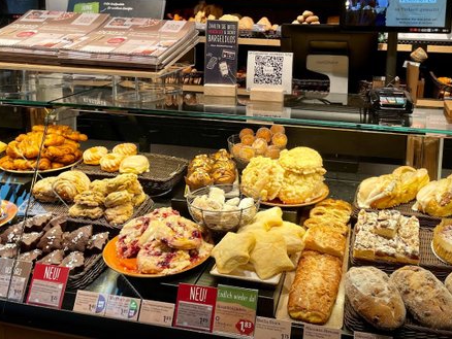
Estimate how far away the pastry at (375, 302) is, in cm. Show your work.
Edge pixels: (351, 267), (398, 327)
Real size: about 19.2 cm
Apparent size = sqrt((398 - 351)^2 + (327 - 267)^2) = 76 px
Focal length: about 540 px
Distance = focal length * real size / apparent size = 540 * 19.2 / 76 = 136.4 cm
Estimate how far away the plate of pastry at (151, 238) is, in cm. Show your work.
Edge pixels: (107, 266), (200, 225)
Real size: about 29.8 cm
Apparent size = sqrt((200 - 107)^2 + (266 - 225)^2) = 102 px
Distance = focal length * real size / apparent size = 540 * 29.8 / 102 = 157.8 cm
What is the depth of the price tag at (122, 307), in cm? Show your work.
Edge pixels: (105, 305), (139, 310)
Real size: about 9.0 cm
Apparent size = sqrt((139 - 105)^2 + (310 - 305)^2) = 34 px
Distance = focal length * real size / apparent size = 540 * 9.0 / 34 = 142.9 cm
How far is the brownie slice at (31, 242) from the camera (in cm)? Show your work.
Edge pixels: (22, 236), (41, 236)
Real size: about 5.8 cm
Apparent size = 41 - 22 = 19 px
Distance = focal length * real size / apparent size = 540 * 5.8 / 19 = 164.8 cm
